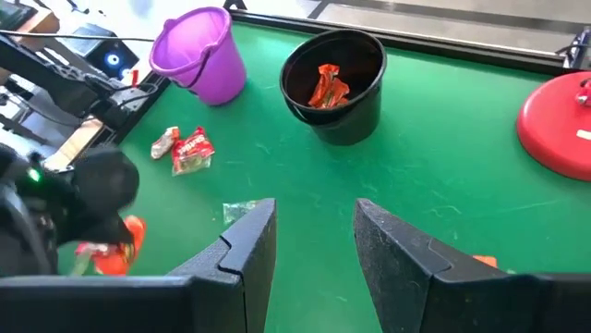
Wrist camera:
Relative to the hand, does the black bucket at x=343, y=124 fall on the left or right?
Options: right | left
-> right
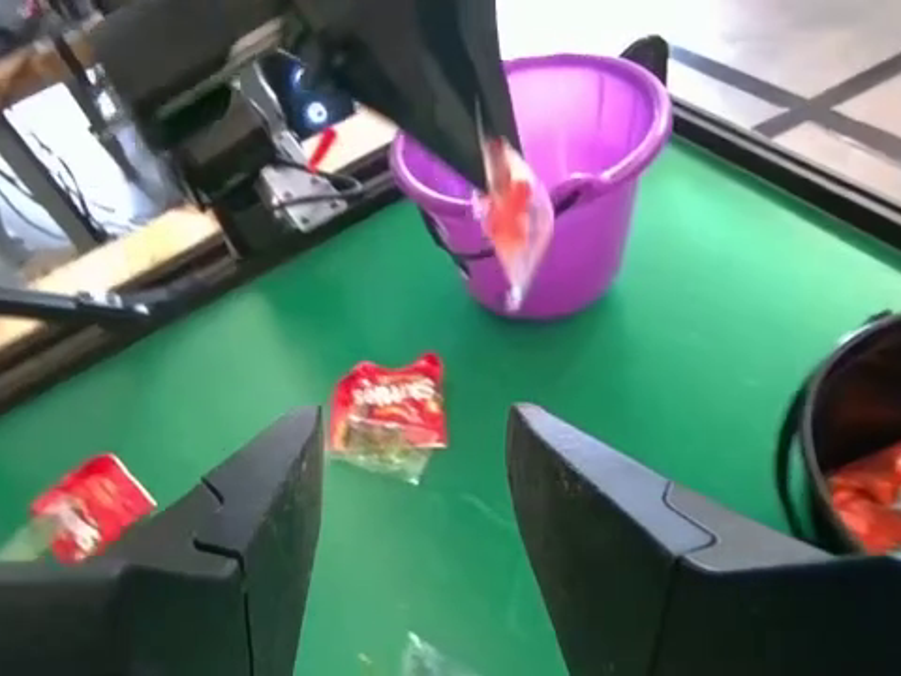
Relative to the hand, does the black bucket at x=890, y=385 fall on the left or right?
Options: left | right
-> right
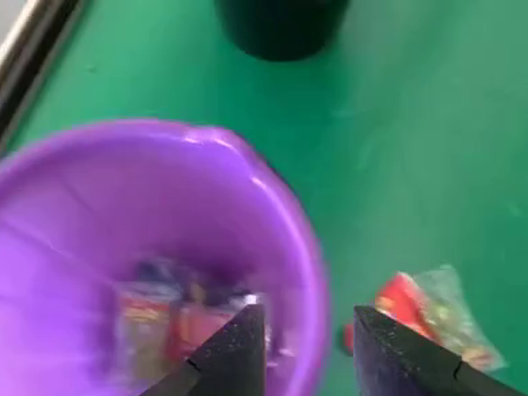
Relative to the hand, does the purple cup at x=129, y=189 fall on the left or right?
Options: right | left
-> left
